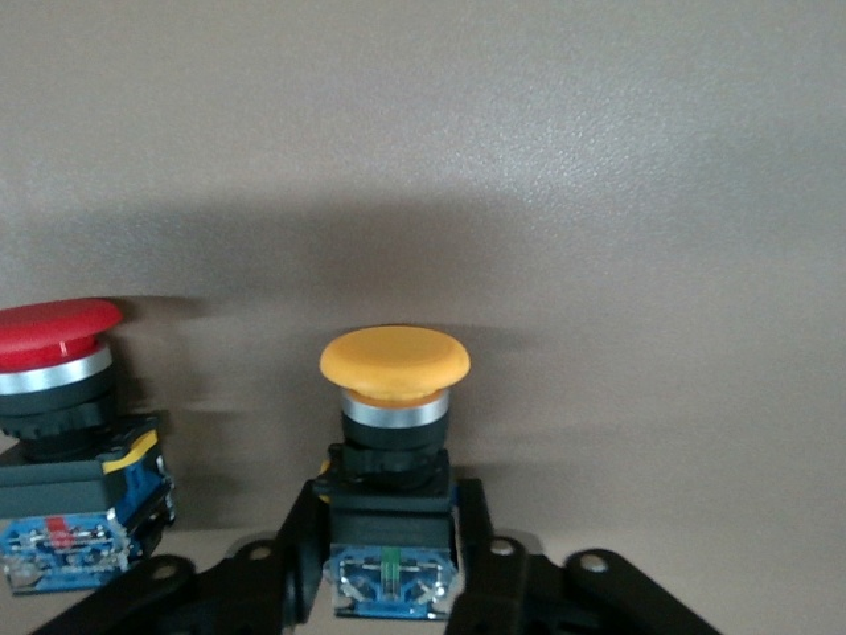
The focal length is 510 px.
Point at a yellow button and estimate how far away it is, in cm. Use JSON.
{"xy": [384, 363], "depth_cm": 13.2}
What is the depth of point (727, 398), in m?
0.16
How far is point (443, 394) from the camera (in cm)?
13.6
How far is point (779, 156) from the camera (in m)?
0.14
